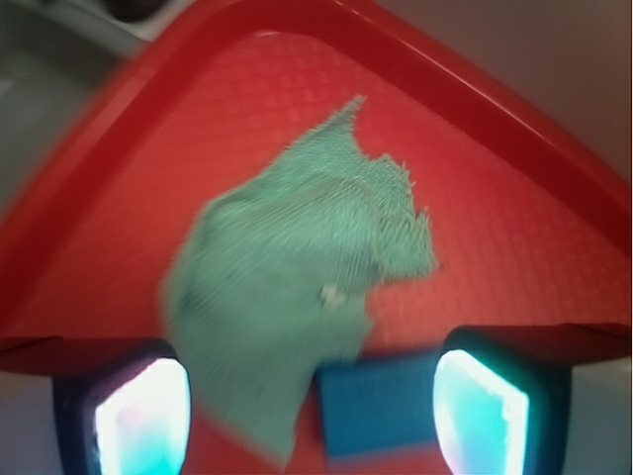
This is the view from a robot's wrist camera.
(1) How far from the camera would you say the surface at <128, 187> is?
Solution: 12.7 cm, roughly.
(2) How far from the camera would you say the surface at <233, 104> is?
Solution: 13.6 cm, roughly.
(3) How far from the camera would you say the surface at <235, 96> is?
Solution: 13.6 cm, roughly.
(4) how far is it the surface at <128, 187> to the surface at <235, 96>
Solution: Just about 5.8 cm.
